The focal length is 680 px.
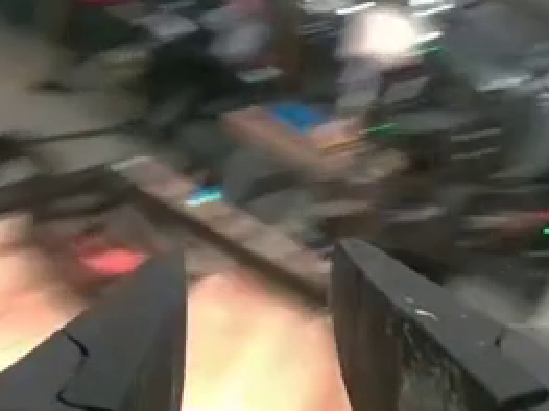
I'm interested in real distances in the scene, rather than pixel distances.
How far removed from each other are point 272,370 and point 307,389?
3.5cm

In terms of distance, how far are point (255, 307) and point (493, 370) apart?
0.665m

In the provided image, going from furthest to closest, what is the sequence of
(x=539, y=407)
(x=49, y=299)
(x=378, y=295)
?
(x=49, y=299) > (x=378, y=295) > (x=539, y=407)

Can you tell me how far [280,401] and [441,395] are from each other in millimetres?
515

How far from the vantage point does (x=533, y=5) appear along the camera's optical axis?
3.777 metres

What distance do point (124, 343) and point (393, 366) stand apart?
33 mm

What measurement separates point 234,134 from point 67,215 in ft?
5.016

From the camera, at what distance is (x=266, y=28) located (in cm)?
404.5

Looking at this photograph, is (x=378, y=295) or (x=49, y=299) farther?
(x=49, y=299)

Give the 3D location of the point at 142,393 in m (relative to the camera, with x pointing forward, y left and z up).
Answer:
(0.066, 0.013, -0.018)

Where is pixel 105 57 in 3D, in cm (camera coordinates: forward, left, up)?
(433.6, 112.2, 98.0)

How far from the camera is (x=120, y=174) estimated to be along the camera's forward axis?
0.852m

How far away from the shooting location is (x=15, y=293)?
510 mm

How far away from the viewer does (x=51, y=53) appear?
439.1 centimetres

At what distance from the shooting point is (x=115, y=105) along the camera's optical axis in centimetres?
436.0

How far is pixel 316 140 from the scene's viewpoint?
2.193 meters

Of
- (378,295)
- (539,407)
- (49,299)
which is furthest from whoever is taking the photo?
(49,299)

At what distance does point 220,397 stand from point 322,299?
0.291 meters

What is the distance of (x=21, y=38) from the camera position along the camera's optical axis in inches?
174.05

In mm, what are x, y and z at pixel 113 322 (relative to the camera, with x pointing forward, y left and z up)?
(75, 18, -13)

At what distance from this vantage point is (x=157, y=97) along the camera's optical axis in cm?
430.7

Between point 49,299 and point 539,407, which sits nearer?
point 539,407
